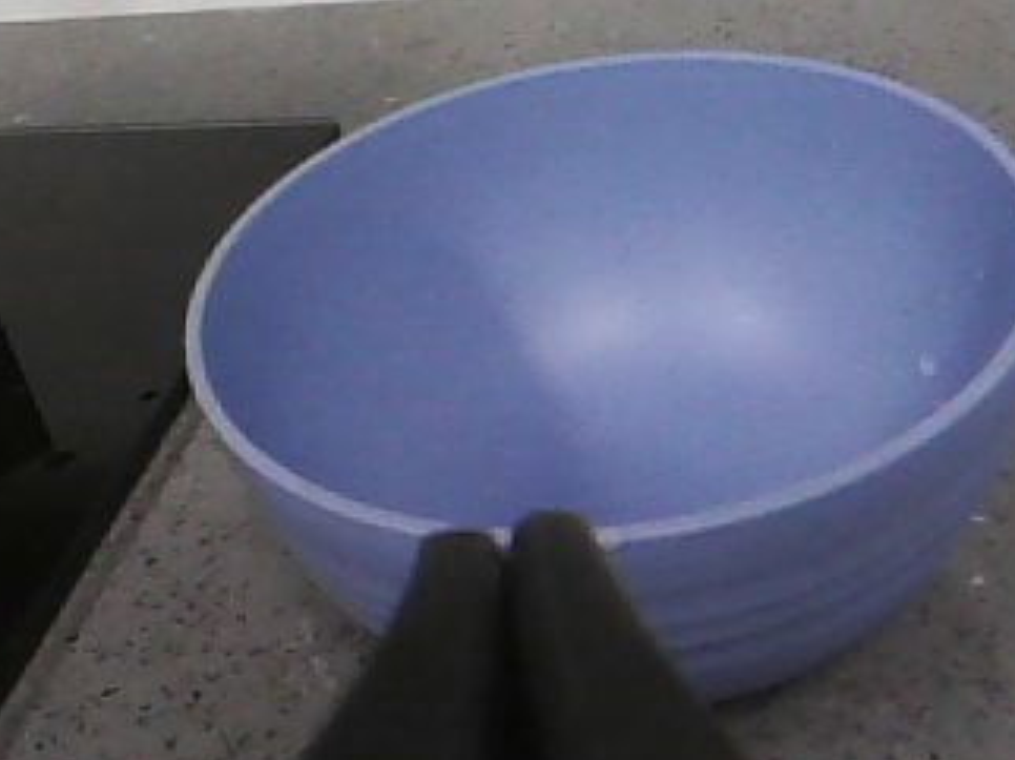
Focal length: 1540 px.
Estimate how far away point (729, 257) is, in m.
0.330
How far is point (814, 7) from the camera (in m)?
0.505
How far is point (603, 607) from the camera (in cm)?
9.7
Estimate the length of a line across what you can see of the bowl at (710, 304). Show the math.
Real size ≈ 14.3 cm
Edge pixels: (210, 262), (1014, 433)
Size in the image = √((1014 - 210)² + (433 - 262)²) = 822 px
